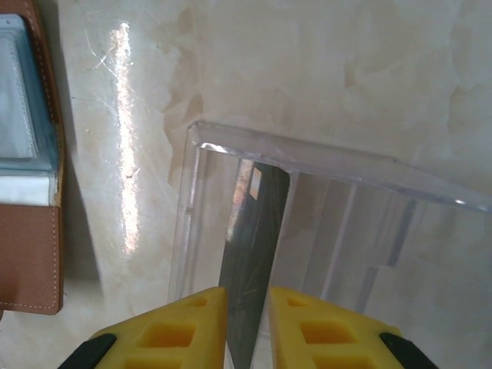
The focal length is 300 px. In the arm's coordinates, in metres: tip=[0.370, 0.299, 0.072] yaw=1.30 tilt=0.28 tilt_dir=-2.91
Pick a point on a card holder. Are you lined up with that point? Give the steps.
Card holder: pixel (33, 149)
Going straight down, the gripper lands at: (263, 233)
Offset right in the image ≈ -0.111 m
Offset up in the image ≈ 0.043 m
Image right, in the arm's axes = (cos(yaw), sin(yaw)) = (cos(1.30), sin(1.30)) = (0.267, 0.964)
Image up, in the arm's axes = (-sin(yaw), cos(yaw)) = (-0.964, 0.267)
Move = offset right × image right + offset up × image up = -0.111 × (0.267, 0.964) + 0.043 × (-0.964, 0.267) = (-0.071, -0.096) m
Goal = tip + move = (0.370, 0.299) + (-0.071, -0.096) = (0.299, 0.203) m
Length of the move = √((-0.071)² + (-0.096)²) = 0.119 m
Lined up (within 0.02 m)? 0.119 ≥ 0.02, so no
